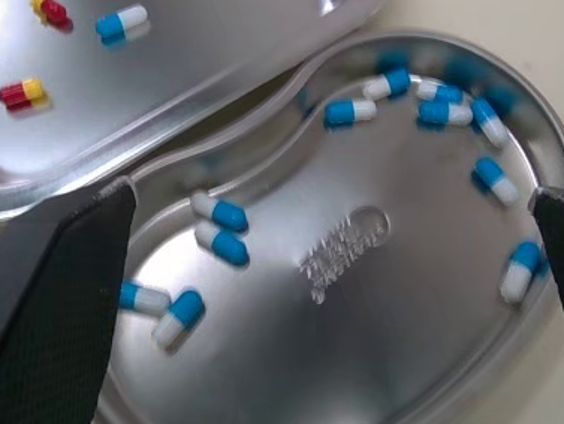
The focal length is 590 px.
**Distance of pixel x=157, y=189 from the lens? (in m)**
Roughly 0.199 m from the viewpoint.

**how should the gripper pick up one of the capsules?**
pinch it gently across its middle so it doesn't get crushed or roll away.

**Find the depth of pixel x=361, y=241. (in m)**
0.208 m or so.

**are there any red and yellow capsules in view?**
yes, there are a couple of red and yellow capsules at the upper left.

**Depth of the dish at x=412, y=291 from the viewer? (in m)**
I'd say 0.199 m.

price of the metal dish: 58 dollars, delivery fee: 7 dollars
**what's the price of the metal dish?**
58 dollars

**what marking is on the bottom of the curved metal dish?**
stamped, raised lettering with a round mark

